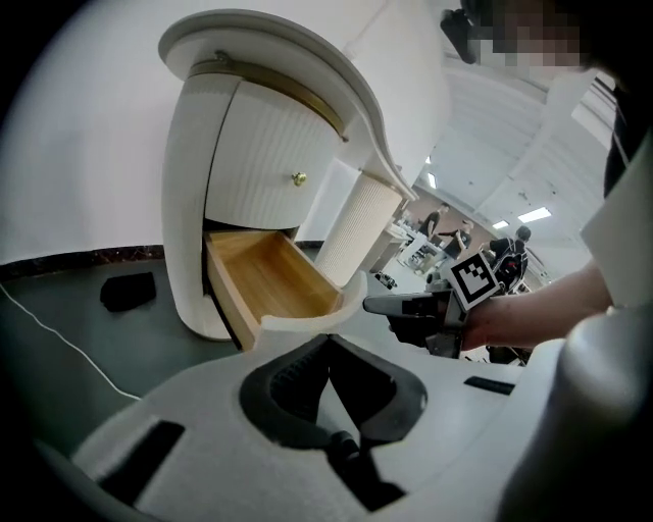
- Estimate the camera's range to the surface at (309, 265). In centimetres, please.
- About 40.0 centimetres
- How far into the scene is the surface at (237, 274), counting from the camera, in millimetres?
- About 385 millimetres
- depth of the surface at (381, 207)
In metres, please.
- About 0.794 metres
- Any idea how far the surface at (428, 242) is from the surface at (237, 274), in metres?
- About 4.157 metres
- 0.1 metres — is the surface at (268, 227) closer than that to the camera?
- No
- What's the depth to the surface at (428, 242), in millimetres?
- About 3456 millimetres
